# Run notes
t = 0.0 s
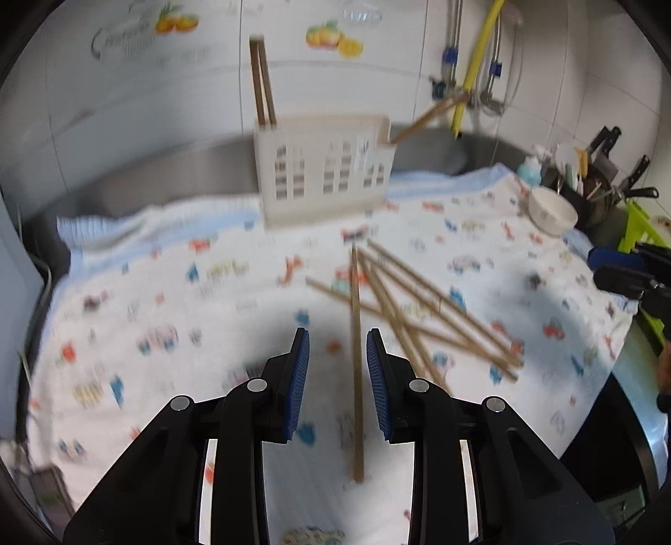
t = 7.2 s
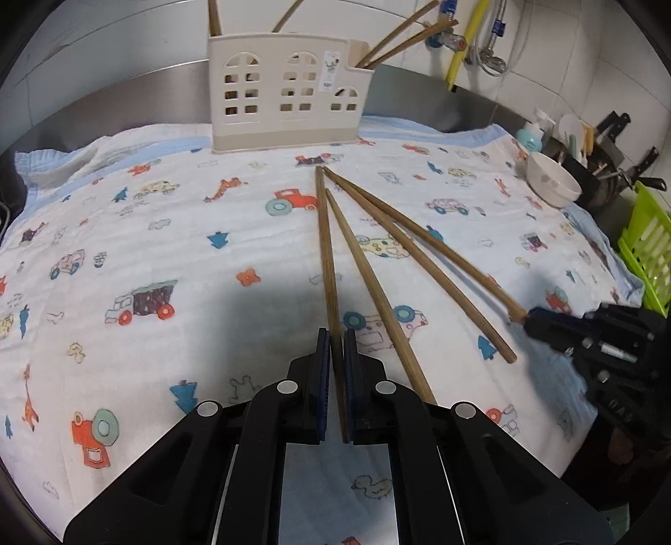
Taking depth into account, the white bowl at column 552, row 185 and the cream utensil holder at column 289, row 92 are 433 mm apart.
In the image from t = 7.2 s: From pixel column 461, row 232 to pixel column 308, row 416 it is 214 mm.
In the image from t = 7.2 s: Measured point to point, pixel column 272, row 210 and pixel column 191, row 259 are 76 mm apart.
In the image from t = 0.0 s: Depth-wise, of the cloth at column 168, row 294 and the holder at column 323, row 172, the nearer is the cloth.
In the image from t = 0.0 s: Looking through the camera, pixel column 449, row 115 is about 466 mm away.
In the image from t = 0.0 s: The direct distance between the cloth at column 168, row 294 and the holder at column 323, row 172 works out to 239 mm.
